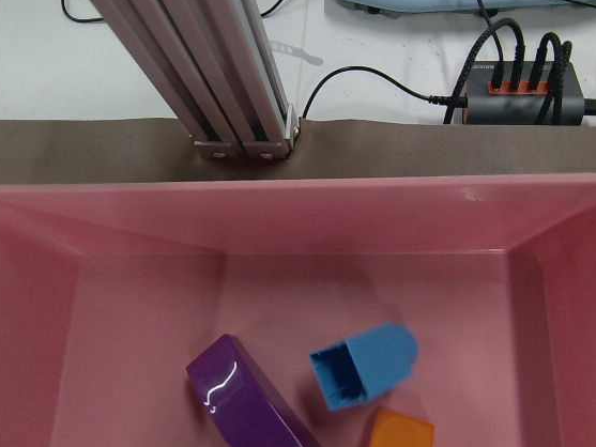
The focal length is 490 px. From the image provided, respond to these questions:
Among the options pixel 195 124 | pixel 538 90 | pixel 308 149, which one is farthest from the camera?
pixel 538 90

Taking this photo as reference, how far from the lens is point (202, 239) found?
309 millimetres

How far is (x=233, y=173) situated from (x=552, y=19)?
35.2 centimetres

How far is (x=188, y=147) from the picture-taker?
35.8cm

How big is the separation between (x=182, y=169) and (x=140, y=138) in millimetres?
44

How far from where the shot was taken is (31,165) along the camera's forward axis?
1.237 feet

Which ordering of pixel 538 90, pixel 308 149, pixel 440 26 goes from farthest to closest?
pixel 440 26 > pixel 538 90 > pixel 308 149

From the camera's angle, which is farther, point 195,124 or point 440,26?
point 440,26

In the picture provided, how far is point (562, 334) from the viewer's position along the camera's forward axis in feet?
0.900

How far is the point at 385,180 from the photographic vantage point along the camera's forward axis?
0.738 feet

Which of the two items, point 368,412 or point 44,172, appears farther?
point 44,172

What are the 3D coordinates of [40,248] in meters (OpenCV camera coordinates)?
(-0.157, 0.015, 0.305)

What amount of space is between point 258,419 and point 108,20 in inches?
8.24

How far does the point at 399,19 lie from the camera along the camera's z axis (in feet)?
1.613

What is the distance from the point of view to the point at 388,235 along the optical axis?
28.6 centimetres

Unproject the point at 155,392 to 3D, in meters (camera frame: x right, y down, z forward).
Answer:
(-0.088, 0.105, 0.311)

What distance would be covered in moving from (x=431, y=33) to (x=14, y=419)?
46.2 cm

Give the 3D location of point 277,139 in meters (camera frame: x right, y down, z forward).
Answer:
(-0.013, -0.055, 0.321)

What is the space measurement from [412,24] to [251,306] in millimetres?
337

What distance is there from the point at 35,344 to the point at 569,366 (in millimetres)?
306

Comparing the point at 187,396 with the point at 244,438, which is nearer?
the point at 244,438

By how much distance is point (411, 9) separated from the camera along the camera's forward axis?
0.466 m

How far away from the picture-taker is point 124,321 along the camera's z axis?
32.7 centimetres
